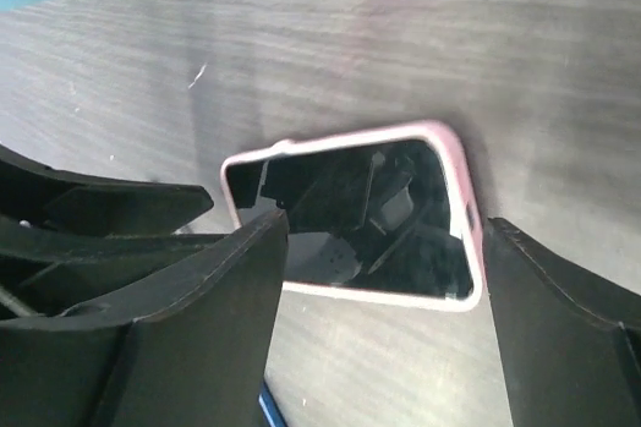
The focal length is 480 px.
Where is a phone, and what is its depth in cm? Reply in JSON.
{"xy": [378, 201], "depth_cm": 20.1}
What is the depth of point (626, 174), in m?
0.15
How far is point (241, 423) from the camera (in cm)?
10.8
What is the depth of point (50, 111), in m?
0.43
